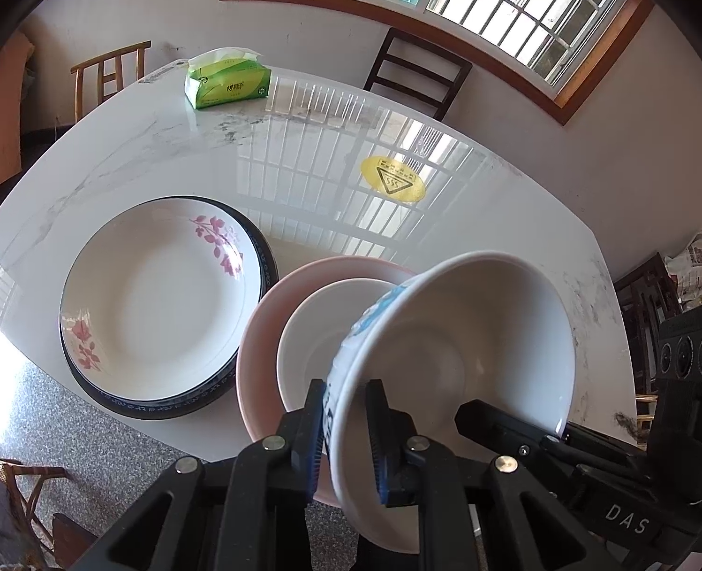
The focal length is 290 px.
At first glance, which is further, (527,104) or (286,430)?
(527,104)

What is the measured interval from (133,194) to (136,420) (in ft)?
0.766

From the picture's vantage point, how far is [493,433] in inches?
4.08

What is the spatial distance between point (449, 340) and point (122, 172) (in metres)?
0.385

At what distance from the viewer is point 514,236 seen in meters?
0.408

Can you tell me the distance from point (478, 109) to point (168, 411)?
4.221ft

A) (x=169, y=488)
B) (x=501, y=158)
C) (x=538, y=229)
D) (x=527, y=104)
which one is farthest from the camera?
(x=527, y=104)

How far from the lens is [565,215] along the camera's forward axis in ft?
1.900

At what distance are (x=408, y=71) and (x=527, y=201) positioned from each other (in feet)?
2.425

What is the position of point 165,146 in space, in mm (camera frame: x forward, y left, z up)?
(286, 239, 188)

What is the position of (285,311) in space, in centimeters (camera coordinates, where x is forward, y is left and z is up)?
(15.2, 3.5, -1.4)

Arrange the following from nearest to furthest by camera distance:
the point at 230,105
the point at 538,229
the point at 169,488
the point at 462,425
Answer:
the point at 169,488 → the point at 462,425 → the point at 230,105 → the point at 538,229

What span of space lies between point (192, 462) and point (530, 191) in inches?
28.29

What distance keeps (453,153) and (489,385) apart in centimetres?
48.3

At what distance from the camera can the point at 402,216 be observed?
33.3cm

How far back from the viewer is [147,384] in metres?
0.146

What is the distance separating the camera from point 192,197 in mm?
215

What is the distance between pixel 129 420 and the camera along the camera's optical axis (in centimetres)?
14.7

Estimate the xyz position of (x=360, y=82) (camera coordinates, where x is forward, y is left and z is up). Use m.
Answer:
(0.915, -0.041, 0.791)

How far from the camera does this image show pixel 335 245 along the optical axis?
0.280 metres

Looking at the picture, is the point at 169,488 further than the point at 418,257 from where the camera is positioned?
No

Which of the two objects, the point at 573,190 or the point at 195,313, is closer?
the point at 195,313

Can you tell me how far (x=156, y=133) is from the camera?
295 mm
